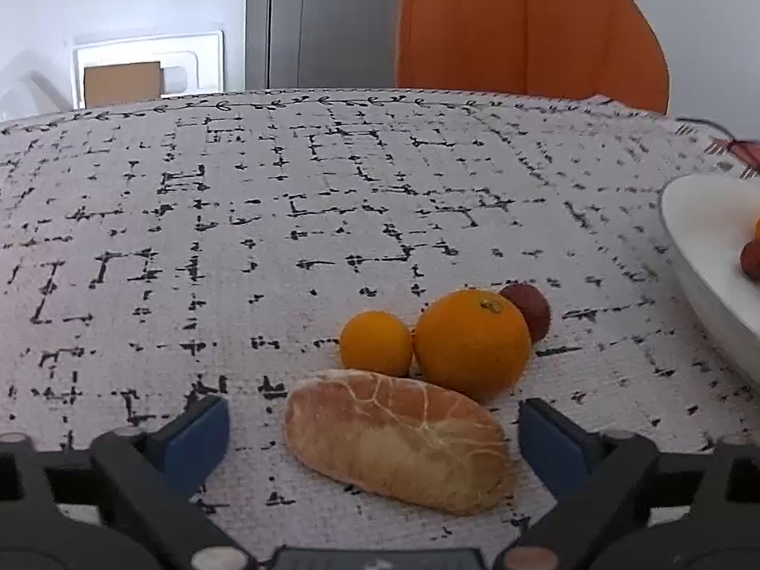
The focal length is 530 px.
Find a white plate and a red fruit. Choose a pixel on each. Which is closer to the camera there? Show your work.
White plate: at (712, 214), depth ~ 26.3 cm
Red fruit: at (534, 301), depth ~ 19.2 cm
Comparison: 19.2 < 26.3
Answer: red fruit
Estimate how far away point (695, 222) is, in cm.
25.1
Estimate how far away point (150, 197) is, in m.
0.26
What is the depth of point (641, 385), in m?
0.19
